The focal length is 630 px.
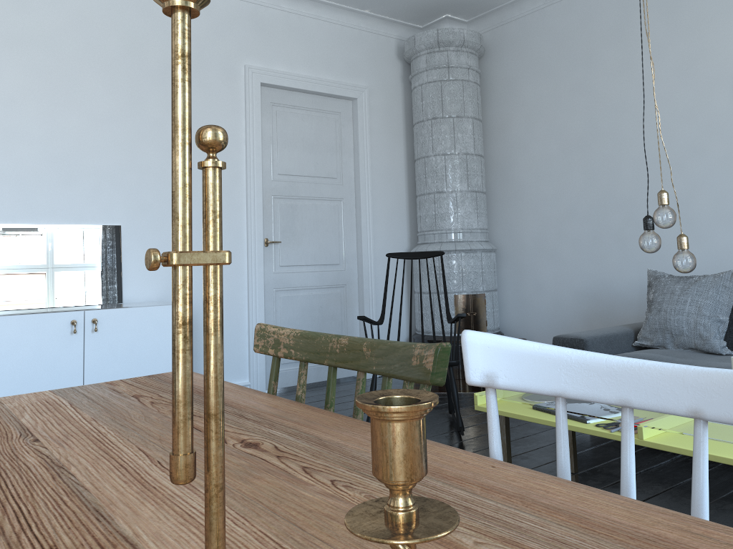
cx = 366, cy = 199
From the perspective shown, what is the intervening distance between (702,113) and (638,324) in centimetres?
146

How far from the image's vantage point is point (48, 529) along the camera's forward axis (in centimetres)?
53

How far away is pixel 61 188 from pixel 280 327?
3350 millimetres

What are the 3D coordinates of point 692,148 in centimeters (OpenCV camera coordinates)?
(216, -34, 418)

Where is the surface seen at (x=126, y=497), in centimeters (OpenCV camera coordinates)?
(-23, 28, 59)

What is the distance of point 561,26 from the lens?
5043mm

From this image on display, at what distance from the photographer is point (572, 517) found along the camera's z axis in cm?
50

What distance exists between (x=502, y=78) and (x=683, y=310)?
268 cm

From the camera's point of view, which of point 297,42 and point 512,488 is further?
point 297,42

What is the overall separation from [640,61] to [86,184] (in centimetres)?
387

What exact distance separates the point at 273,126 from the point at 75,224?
166 cm

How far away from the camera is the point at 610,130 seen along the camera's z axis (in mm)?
4668

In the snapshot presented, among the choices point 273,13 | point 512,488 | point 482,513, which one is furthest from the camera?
point 273,13

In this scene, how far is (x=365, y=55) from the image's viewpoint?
18.2 feet

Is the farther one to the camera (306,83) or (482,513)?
(306,83)

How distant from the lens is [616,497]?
535 mm

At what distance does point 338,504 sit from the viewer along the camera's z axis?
552 millimetres

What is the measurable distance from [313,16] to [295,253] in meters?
1.97

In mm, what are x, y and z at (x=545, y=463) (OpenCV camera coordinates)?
(809, 1198, 2856)

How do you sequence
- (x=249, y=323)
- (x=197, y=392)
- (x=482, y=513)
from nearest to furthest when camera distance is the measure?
(x=482, y=513)
(x=197, y=392)
(x=249, y=323)

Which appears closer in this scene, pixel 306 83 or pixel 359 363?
pixel 359 363

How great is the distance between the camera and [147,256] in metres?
0.34

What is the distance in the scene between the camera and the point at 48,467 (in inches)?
27.3
